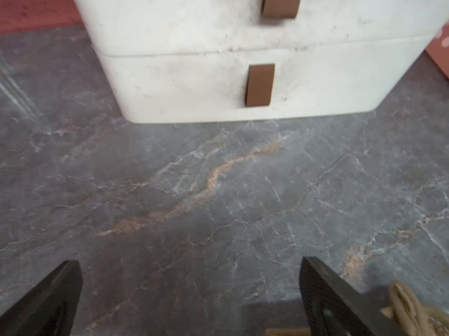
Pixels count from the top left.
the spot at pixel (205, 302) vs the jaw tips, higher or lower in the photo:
lower
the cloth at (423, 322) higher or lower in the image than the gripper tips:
lower
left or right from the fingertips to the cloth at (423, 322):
right
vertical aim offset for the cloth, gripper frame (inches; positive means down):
+2.1
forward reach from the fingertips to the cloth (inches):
0.3
